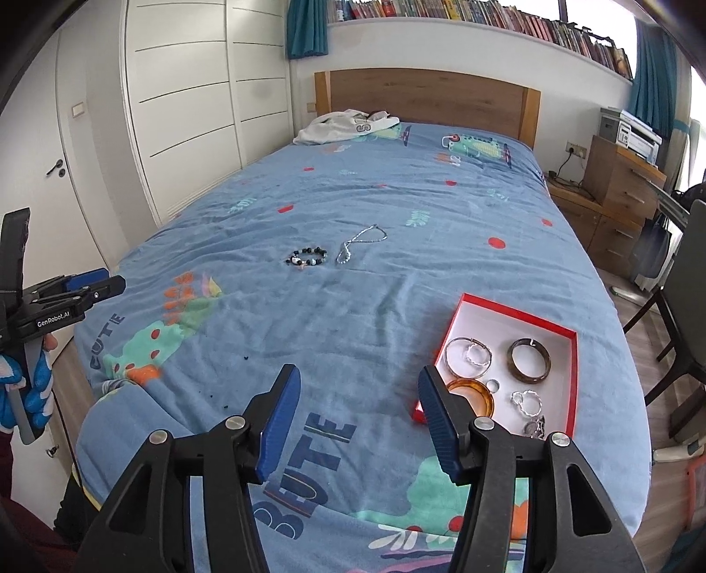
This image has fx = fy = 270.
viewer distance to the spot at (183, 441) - 6.5 cm
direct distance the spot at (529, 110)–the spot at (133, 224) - 247.3 cm
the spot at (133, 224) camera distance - 108.7 cm
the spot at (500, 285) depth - 45.5 cm
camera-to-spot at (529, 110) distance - 114.6 cm
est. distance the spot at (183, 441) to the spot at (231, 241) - 59.6 cm
